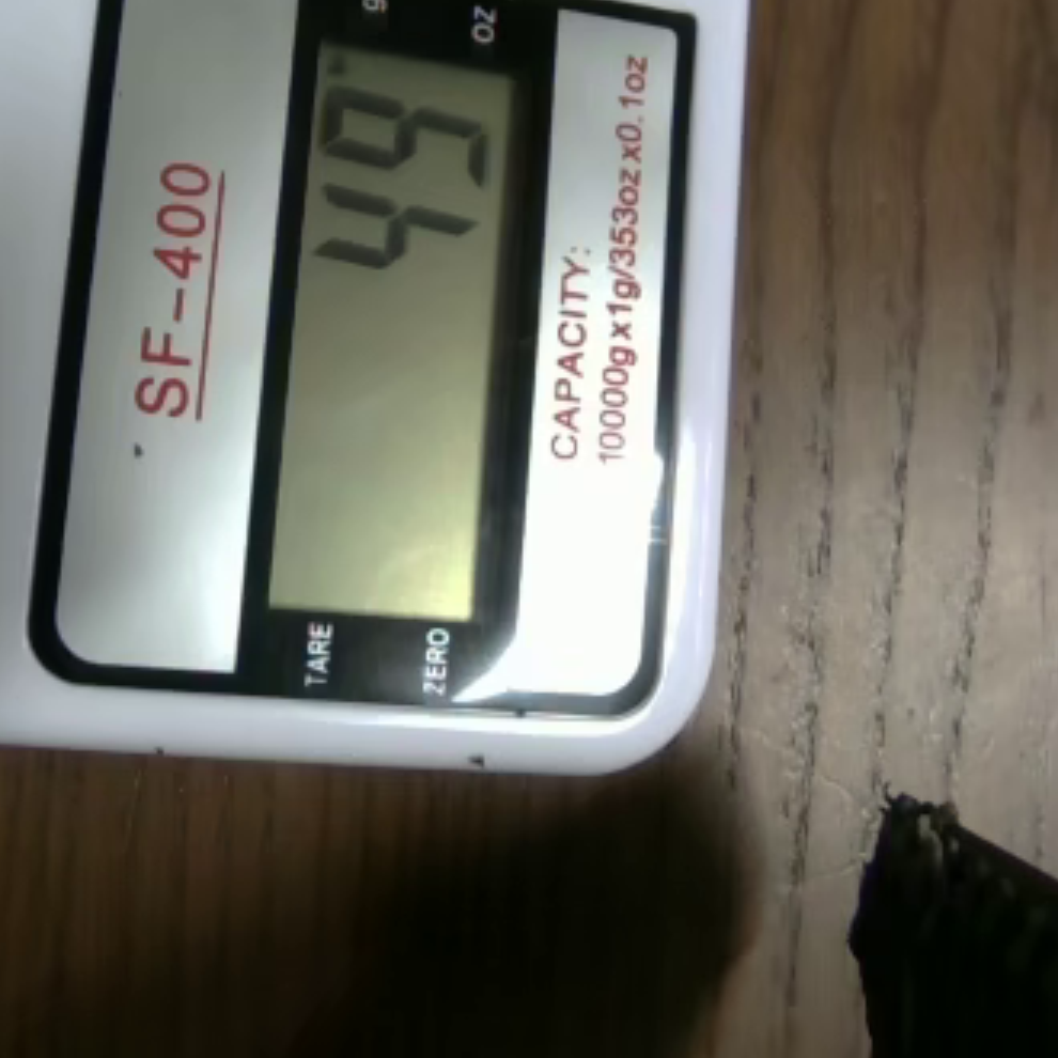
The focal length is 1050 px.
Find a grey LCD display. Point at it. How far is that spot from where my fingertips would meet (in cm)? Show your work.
Where the fingertips would meet: at (376, 876), depth: about 9.5 cm
Grey LCD display: at (411, 174), depth: about 9.7 cm
Ahead = object depth - fingertip depth = 9.7 - 9.5 = 0.2 cm
Right of the fingertips: about 0.3 cm
Down from the fingertips: about -6.5 cm
Distance = sqrt(ahead^2 + right^2 + down^2) = sqrt(0.2^2 + 0.3^2 + (-6.5)^2) = 6.5 cm
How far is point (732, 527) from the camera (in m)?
0.12
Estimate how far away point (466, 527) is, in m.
0.10
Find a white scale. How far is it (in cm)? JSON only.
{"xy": [40, 315], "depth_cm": 9.0}
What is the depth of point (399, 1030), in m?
0.11
